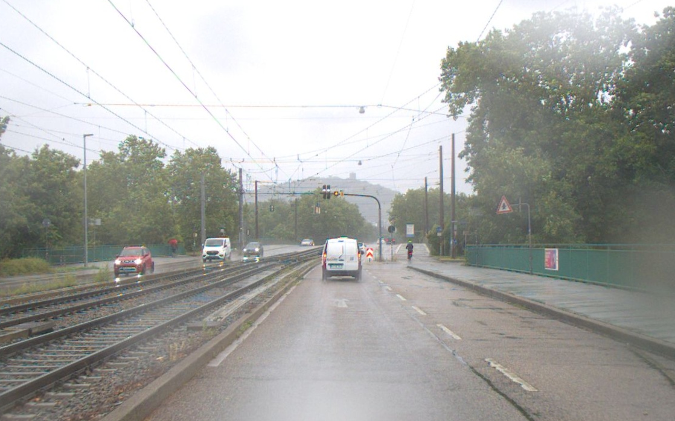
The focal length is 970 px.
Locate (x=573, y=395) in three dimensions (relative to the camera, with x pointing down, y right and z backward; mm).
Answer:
(1871, 2505, -10251)

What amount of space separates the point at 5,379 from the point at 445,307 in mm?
14276

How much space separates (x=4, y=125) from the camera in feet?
231

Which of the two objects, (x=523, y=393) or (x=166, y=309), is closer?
(x=523, y=393)

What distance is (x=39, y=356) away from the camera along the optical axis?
45.8 feet

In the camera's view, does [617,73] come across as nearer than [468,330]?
No

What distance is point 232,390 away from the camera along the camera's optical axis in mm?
10213

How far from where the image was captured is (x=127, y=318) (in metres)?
21.1

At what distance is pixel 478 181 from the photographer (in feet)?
193

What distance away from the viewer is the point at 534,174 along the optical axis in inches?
2133

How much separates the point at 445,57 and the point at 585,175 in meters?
12.7

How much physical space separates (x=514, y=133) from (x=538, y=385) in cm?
5574

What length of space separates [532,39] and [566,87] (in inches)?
173

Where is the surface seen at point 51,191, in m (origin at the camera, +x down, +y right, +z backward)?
(-1.34, -21.34, -73.25)

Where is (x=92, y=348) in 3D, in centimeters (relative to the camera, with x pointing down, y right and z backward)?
(207, -385, -1537)

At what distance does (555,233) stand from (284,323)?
35.8m

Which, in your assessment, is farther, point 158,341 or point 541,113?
point 541,113

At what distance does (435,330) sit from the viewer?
59.1 feet

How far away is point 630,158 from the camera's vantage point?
196 ft

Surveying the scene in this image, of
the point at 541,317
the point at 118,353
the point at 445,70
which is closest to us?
the point at 118,353

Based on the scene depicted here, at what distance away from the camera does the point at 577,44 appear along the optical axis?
66271 millimetres

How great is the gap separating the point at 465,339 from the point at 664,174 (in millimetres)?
50131

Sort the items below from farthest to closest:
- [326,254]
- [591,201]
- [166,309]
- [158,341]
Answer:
[591,201] > [326,254] > [166,309] > [158,341]
